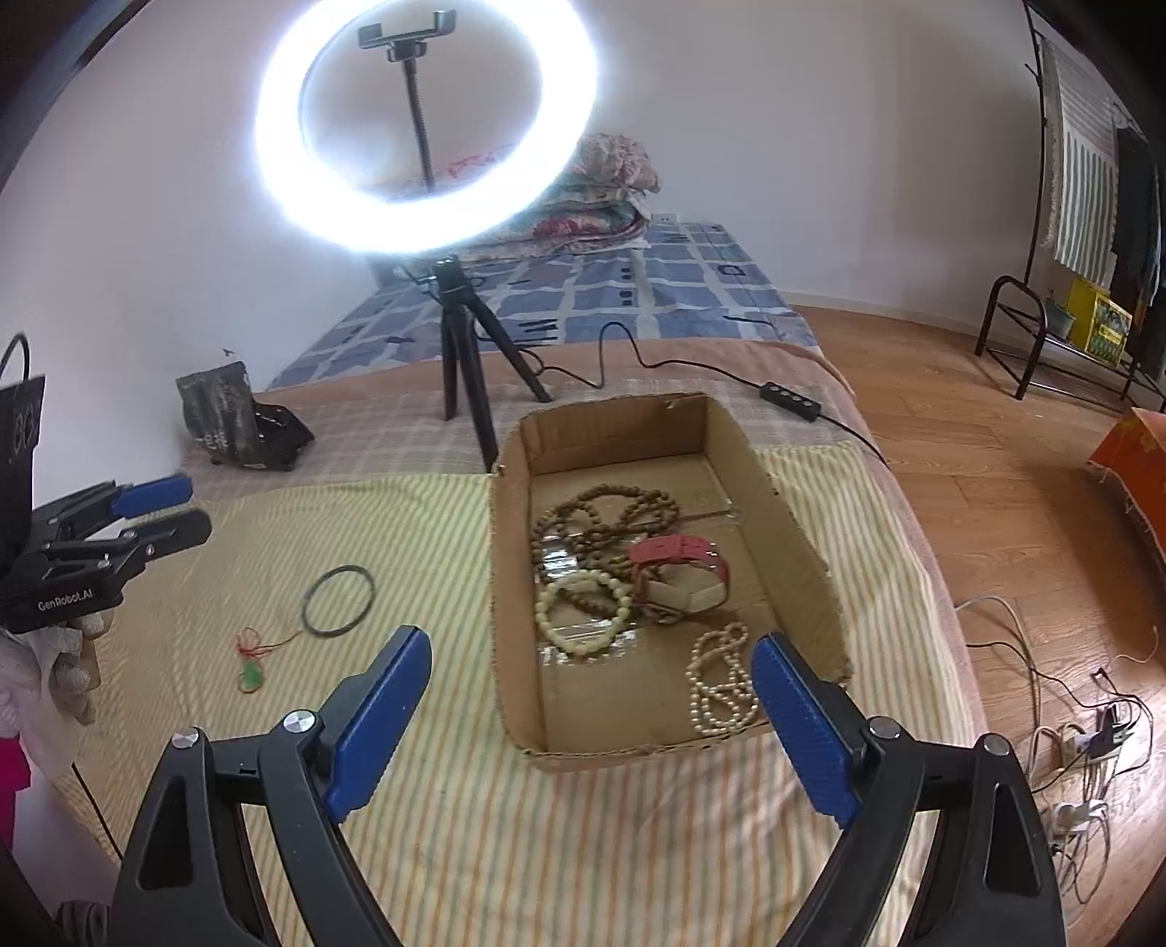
Estimate the camera's range to the red watch. A rough figure will do.
25 cm
Tell me how far into the scene the striped bedspread at [471, 846] sits, measured from the camera. A rough figure will do.
19 cm
The red watch: how wide? A rough figure will do.
6 cm
Depth check: which is nearer the camera, the cardboard box or the black tripod?
the cardboard box
